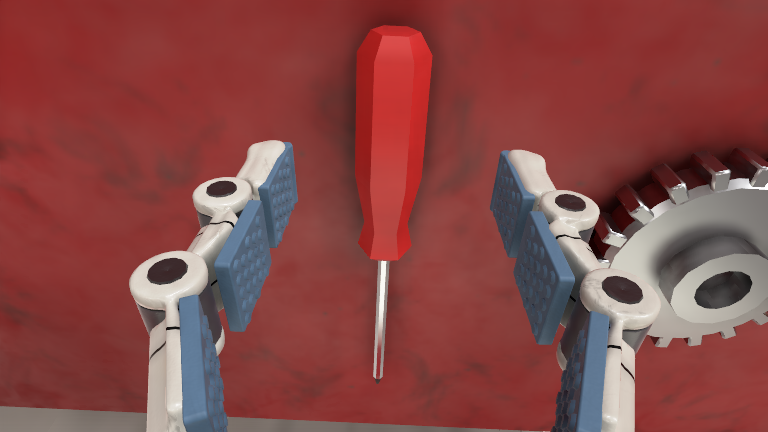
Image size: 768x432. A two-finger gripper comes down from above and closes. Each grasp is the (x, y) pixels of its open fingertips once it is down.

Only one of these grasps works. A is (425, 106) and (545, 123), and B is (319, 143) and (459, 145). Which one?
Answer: B

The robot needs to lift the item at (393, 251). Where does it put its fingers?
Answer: [[331, 144], [447, 149]]

